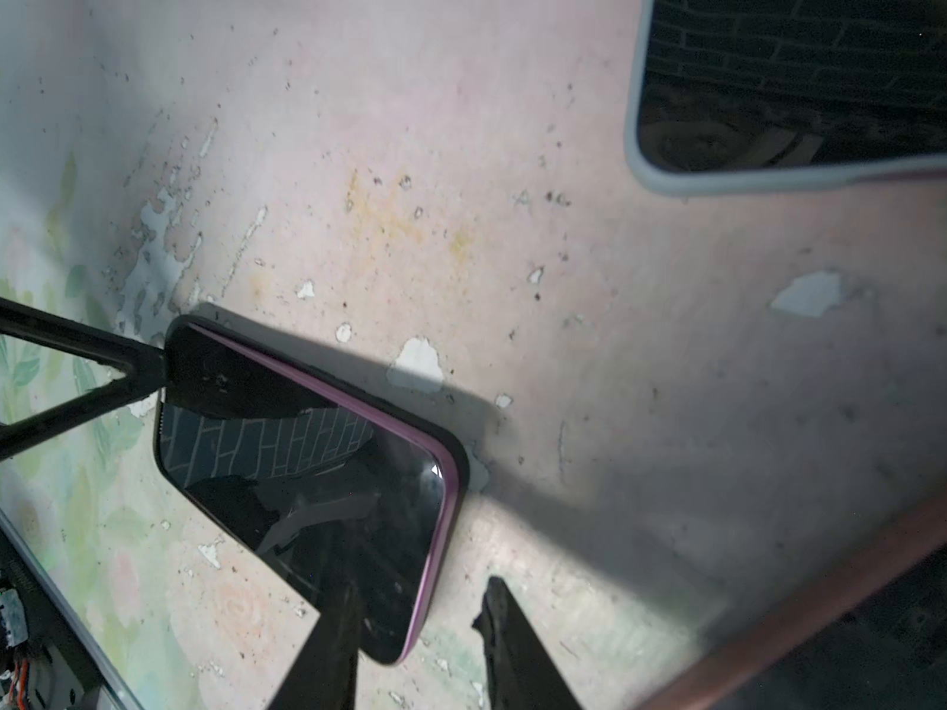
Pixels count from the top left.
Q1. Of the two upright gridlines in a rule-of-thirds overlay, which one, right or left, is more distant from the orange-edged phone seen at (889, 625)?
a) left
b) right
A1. a

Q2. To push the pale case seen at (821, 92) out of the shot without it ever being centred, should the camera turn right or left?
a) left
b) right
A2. a

